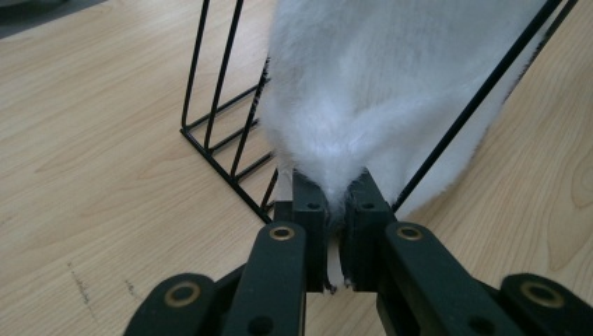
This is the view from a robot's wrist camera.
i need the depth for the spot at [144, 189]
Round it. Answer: 21 centimetres.
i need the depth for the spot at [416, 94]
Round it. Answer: 10 centimetres.
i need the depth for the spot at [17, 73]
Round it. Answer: 27 centimetres.
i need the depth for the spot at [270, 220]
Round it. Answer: 19 centimetres.
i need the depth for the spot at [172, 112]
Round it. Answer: 25 centimetres.
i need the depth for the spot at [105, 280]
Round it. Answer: 17 centimetres.
